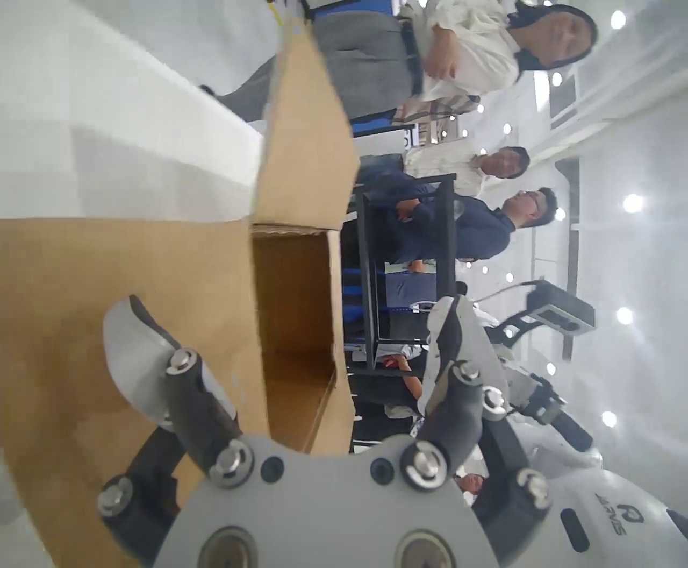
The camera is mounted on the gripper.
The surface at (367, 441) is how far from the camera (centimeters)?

It's 189.8 centimeters away.

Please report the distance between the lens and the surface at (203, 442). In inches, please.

Its depth is about 2.5 inches.

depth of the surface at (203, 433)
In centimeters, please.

6.5 centimeters or so.

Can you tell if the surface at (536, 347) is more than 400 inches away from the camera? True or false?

false

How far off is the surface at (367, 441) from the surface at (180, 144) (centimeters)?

My estimate is 212.0 centimeters.

